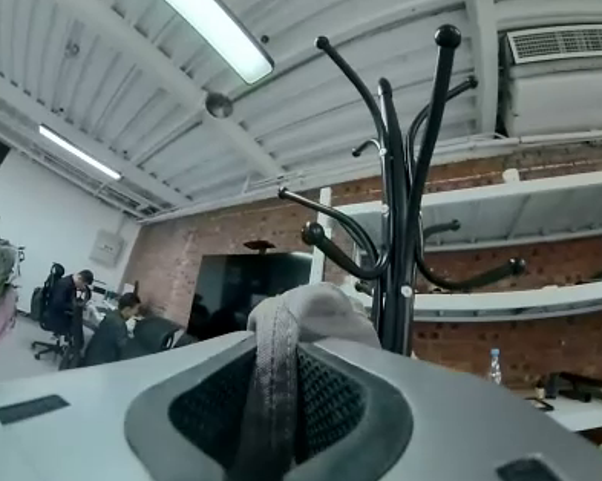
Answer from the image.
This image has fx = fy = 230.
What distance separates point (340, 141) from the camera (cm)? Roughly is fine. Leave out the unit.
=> 202
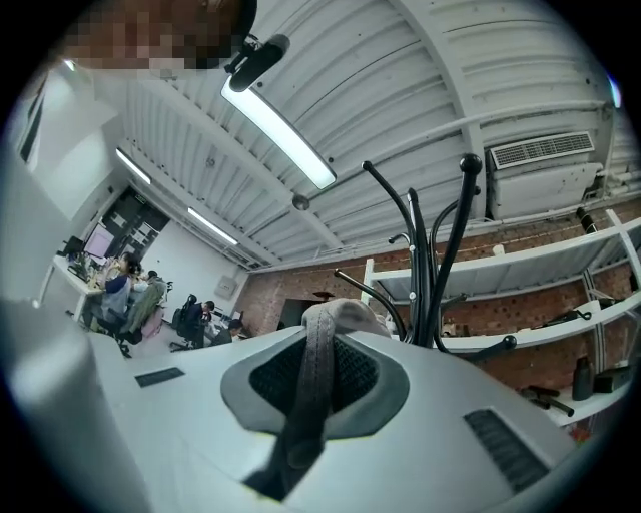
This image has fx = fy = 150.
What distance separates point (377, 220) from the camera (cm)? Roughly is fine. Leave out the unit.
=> 194
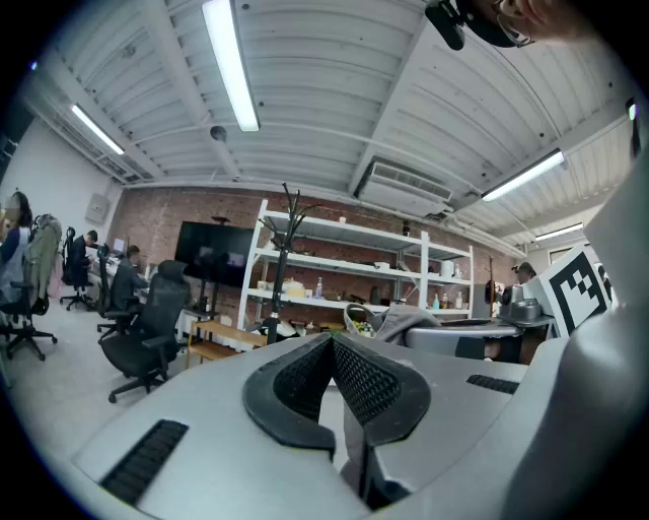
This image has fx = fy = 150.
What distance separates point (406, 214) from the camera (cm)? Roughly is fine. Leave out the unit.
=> 231
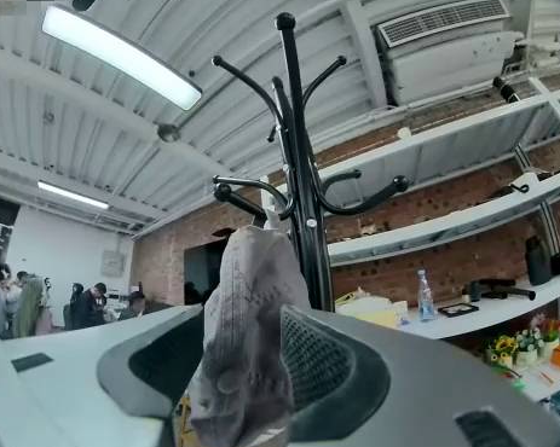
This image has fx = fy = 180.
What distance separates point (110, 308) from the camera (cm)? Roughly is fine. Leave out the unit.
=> 217
